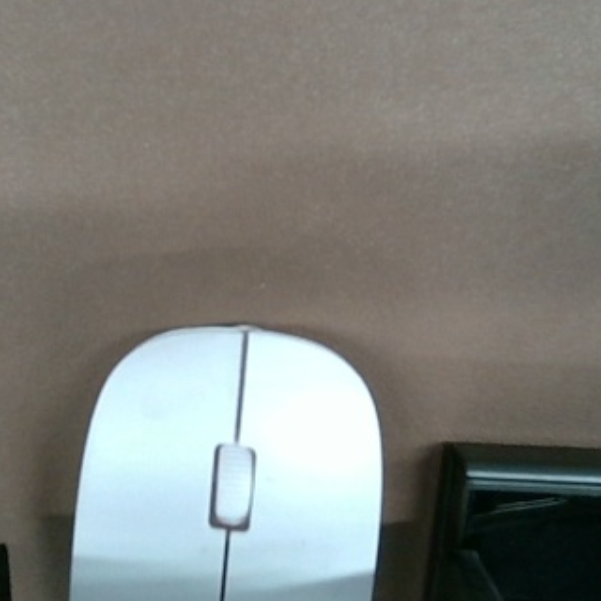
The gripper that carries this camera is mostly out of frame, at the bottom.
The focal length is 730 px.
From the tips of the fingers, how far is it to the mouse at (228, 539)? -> 0.039 meters
